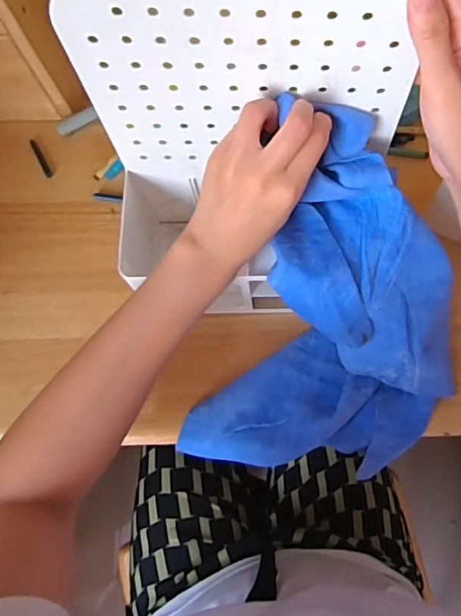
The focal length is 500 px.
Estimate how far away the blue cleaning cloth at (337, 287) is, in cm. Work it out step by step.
Opposite edges: (372, 114), (229, 462)
Physical span ≈ 32.7 cm
Apparent span = √((372 − 229)² + (462 − 114)²) = 376 px
Distance from the camera = focal length × physical span / apparent span = 500 × 32.7 / 376 = 43.5 cm
